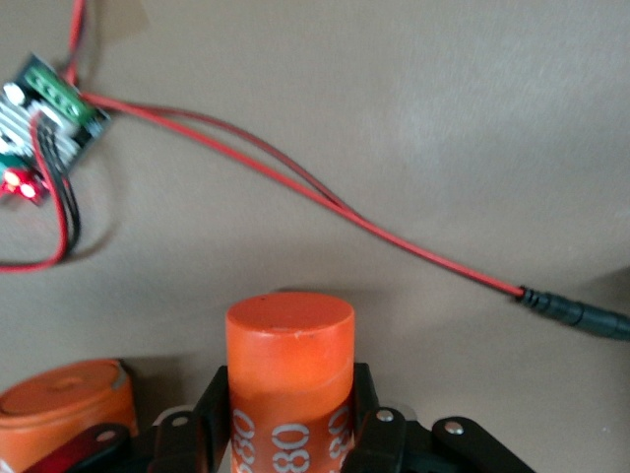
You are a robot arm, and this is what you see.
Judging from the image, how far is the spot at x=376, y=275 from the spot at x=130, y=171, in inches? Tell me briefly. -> The estimated distance from the spot at x=130, y=171 to the spot at x=376, y=275 is 4 in.
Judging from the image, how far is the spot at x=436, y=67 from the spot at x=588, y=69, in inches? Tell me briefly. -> The estimated distance from the spot at x=588, y=69 to the spot at x=436, y=67 is 2 in.
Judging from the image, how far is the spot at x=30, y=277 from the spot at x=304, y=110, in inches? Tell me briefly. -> The estimated distance from the spot at x=304, y=110 to the spot at x=30, y=277 is 5 in.
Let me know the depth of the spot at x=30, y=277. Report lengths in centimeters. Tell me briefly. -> From where the picture was taken, the spot at x=30, y=277 is about 16 cm away.
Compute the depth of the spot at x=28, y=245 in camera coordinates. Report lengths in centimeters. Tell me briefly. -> The spot at x=28, y=245 lies at roughly 16 cm from the camera.
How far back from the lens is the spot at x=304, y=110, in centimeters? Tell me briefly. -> In camera coordinates, the spot at x=304, y=110 has a depth of 15 cm.
